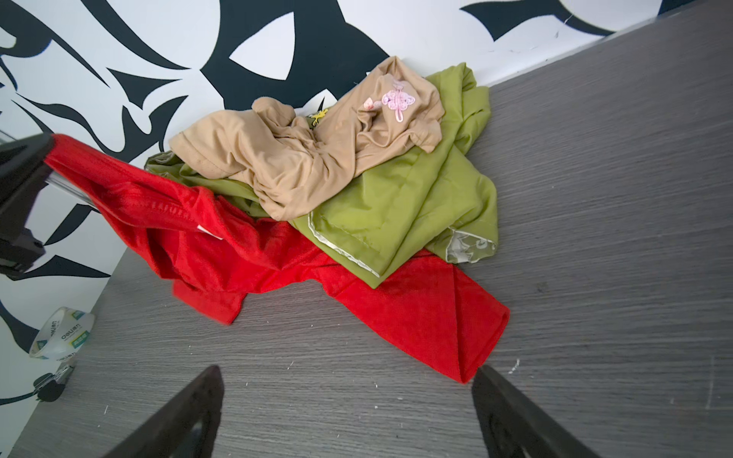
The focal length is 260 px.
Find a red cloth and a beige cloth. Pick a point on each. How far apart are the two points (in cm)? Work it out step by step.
Red cloth: at (431, 312), depth ≈ 21.4 cm
Beige cloth: at (258, 147), depth ≈ 27.5 cm
Gap across the image ≈ 22.2 cm
Depth gap = 27.5 - 21.4 = 6.1 cm
Straight-line distance = √(gap across the image² + depth gap²) = √(22.2² + 6.1²) = 23.0 cm
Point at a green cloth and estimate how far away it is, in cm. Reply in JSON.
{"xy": [421, 201], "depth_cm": 23.6}
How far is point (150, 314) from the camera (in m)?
0.434
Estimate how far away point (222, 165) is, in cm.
26.9
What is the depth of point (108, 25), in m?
0.353
